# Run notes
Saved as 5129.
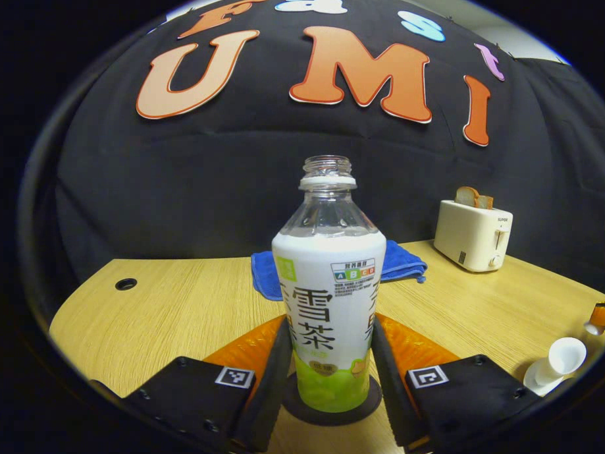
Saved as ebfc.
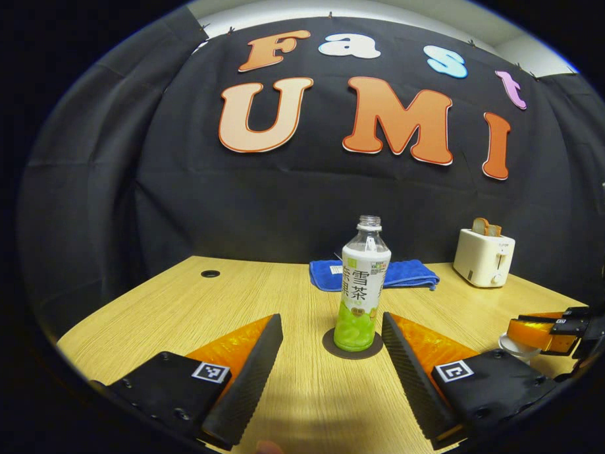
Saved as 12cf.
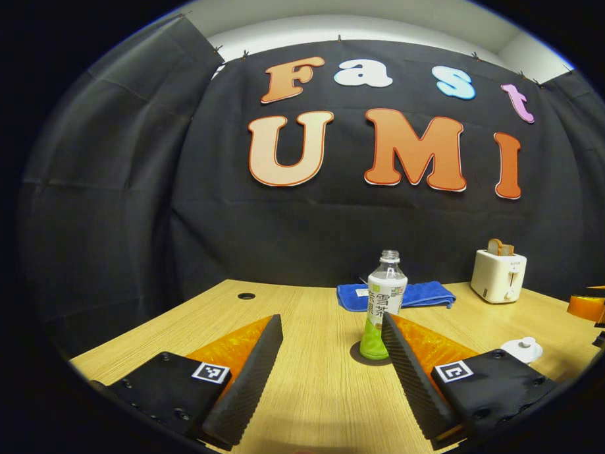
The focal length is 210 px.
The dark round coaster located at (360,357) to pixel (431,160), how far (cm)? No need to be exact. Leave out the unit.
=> 38
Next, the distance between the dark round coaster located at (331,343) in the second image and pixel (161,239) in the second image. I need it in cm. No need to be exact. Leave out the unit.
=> 38
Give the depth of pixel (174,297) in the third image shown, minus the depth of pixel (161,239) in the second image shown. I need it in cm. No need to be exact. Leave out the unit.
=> 6
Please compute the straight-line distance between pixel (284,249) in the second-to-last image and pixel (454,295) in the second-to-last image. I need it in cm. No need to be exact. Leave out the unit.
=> 28
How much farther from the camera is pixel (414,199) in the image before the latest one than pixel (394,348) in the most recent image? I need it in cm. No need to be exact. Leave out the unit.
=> 23
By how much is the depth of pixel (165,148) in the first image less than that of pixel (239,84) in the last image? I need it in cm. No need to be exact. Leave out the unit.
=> 21
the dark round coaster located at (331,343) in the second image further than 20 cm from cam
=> No.
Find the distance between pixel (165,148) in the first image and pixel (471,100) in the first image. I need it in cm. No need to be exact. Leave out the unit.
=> 51
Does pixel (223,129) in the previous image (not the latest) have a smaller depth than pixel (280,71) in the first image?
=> No.
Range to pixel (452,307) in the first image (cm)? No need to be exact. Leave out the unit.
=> 14
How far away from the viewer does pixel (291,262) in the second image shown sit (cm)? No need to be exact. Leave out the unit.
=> 36
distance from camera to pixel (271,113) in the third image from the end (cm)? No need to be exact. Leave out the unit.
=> 21
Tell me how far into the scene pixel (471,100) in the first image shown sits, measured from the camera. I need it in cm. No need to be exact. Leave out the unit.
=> 23
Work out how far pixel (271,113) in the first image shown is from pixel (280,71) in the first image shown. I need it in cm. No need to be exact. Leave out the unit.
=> 7
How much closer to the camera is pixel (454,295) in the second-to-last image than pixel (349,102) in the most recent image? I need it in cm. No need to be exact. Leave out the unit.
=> 14
